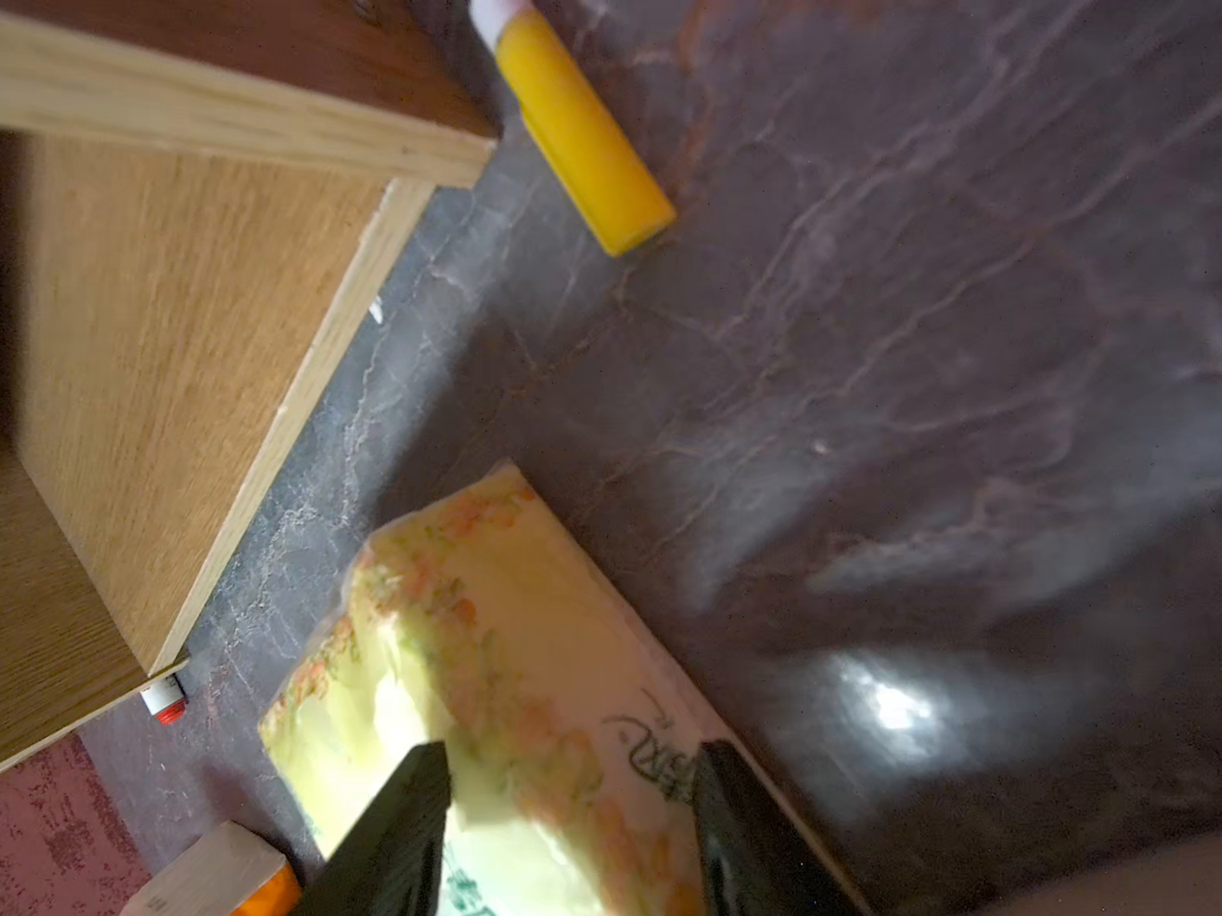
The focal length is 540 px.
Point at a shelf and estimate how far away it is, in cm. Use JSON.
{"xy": [137, 332], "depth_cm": 17.3}
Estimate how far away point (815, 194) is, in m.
0.084
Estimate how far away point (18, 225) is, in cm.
20.1
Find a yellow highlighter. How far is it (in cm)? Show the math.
Pixel: (578, 142)
Edge pixels: (532, 137), (596, 94)
Size in the image = √((596 − 532)² + (137 − 94)²) = 77 px
Physical size ≈ 1.3 cm
Distance = focal length × physical size ÷ size in the image = 540 × 1.3 ÷ 77 = 9.1 cm
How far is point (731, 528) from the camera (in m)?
0.106
